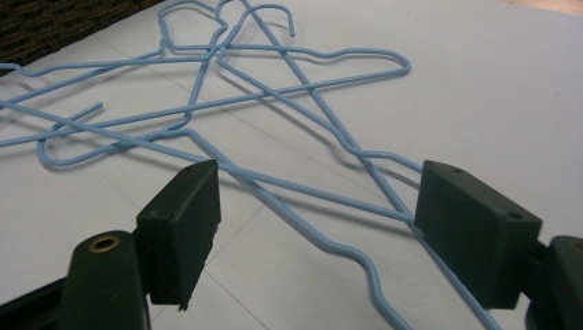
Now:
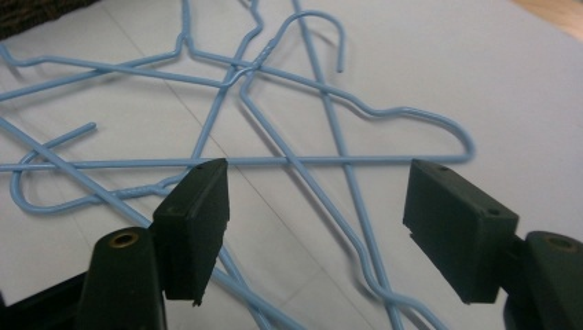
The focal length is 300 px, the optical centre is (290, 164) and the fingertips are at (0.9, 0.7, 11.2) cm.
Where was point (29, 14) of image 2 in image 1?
[36, 46]
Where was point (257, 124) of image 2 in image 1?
[234, 81]
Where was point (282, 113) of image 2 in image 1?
[254, 70]
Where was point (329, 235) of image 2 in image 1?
[308, 136]
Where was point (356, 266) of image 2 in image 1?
[336, 150]
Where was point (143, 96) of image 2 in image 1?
[139, 82]
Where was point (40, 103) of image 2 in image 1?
[52, 102]
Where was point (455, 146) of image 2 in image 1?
[394, 66]
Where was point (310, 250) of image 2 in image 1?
[296, 148]
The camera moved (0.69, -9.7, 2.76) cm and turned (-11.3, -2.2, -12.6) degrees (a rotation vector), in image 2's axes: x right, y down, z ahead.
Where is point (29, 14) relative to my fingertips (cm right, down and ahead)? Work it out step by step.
In image 1: (36, 46)
Lens distortion: small
With the camera's turn undone = (36, 46) rotated by (11.3, 2.2, 12.6) degrees = (66, -83)
Parallax in y = -83 - 14 = -97 px
Pixels from centre = -83 - 164 = -247 px
Depth = (focal length · move down - pixels from centre · move ahead) / parallax = (300 · (-9.7) - (-247) · 2.76) / (-97) = (-2910 - (-681.72)) / (-97) = -2228.28 / (-97) = 23.0 cm
Right of the camera ≈ -20.2 cm
Down from the camera ≈ -11.6 cm
From the fingertips = (right, down, depth) - fingertips = (-20.2, -11.6, 23.0) - (0.9, 0.7, 11.2) = (-21.1, -12.3, 11.8) cm
Between the fingers? no
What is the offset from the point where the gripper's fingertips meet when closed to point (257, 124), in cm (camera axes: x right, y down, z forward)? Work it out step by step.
In image 1: (234, 81)
Lens distortion: small
With the camera's turn undone = (234, 81) rotated by (11.3, 2.2, 12.6) degrees = (269, 4)
Parallax in y = 4 - 124 = -120 px
Pixels from centre = 4 - 164 = -160 px
Depth = (focal length · move down - pixels from centre · move ahead) / parallax = (300 · (-9.7) - (-160) · 2.76) / (-120) = (-2910 - (-441.6)) / (-120) = -2468.4 / (-120) = 20.6 cm
Right of the camera = (x - centre x) · depth / focal length = (257 - 290) · 20.6 / 300 = -2.3 cm
Down from the camera = (y - centre y) · depth / focal length = (124 - 164) · 20.6 / 300 = -2.7 cm
From the fingertips = (right, down, depth) - fingertips = (-2.3, -2.7, 20.6) - (0.9, 0.7, 11.2) = (-3.2, -3.4, 9.4) cm
Between the fingers? no
